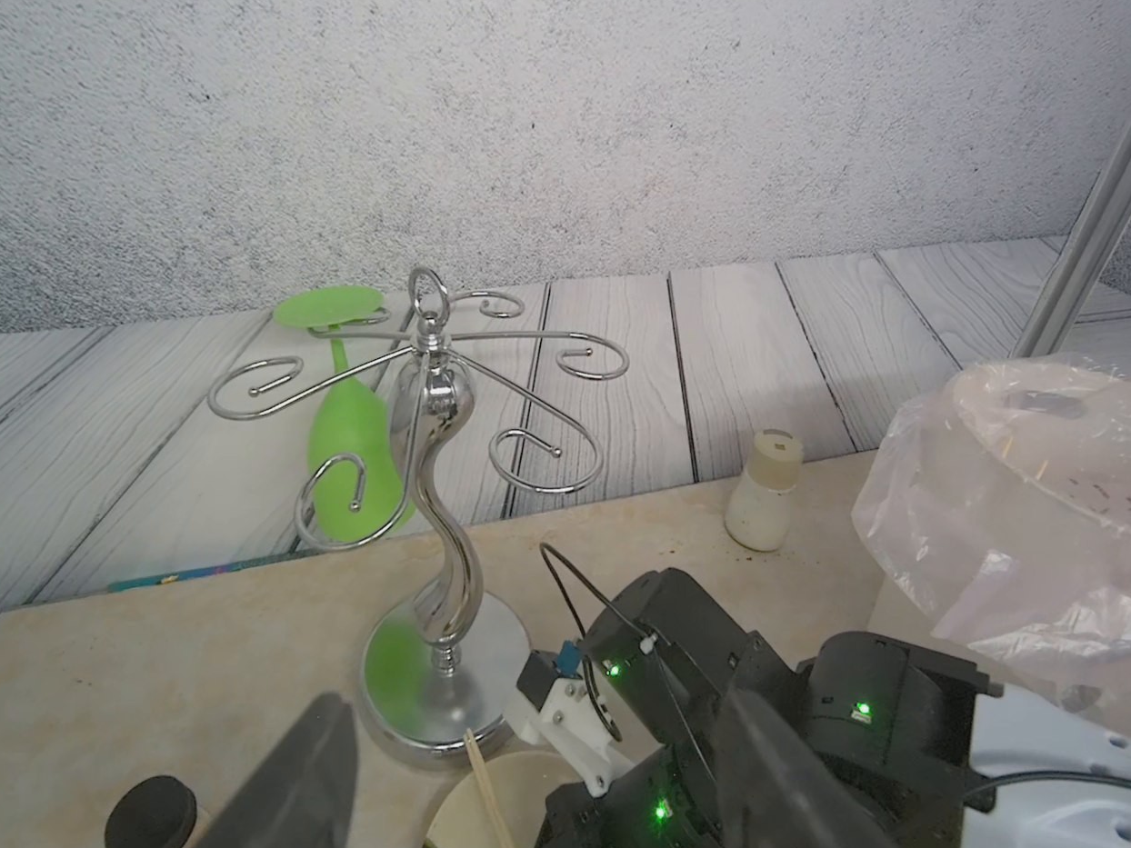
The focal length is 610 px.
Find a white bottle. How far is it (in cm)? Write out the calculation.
Pixel: (756, 520)
Endpoints: (749, 548), (780, 430)
Size in pixels = sqrt((780 - 749)^2 + (548 - 430)^2) = 122 px
True size: about 11.8 cm
Depth = focal length * true size / size in pixels = 610 * 11.8 / 122 = 59.0 cm
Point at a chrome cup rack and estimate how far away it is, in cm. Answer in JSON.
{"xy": [447, 648], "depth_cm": 47.6}
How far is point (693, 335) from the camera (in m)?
0.628
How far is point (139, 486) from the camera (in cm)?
53.0
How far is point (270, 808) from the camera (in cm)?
6.8
